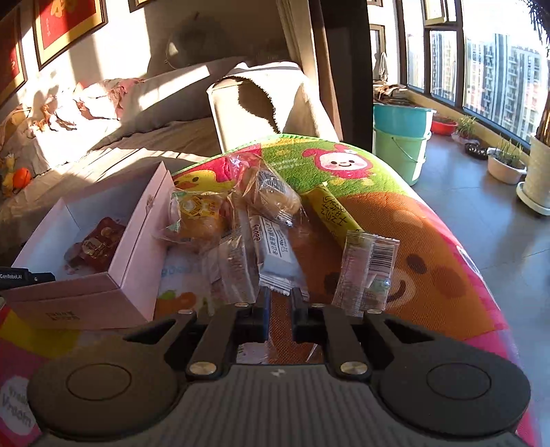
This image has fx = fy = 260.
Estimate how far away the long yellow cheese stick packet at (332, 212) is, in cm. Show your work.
Real size ≈ 2.5 cm
Opposite edges: (322, 221), (341, 205)
Size in the image = √((341 − 322)² + (221 − 205)²) = 25 px
Distance from the camera = focal length × real size ÷ size in the image = 260 × 2.5 ÷ 25 = 26.0 cm
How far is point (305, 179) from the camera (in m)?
0.336
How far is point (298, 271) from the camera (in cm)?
21.0
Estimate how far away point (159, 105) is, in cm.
107.2
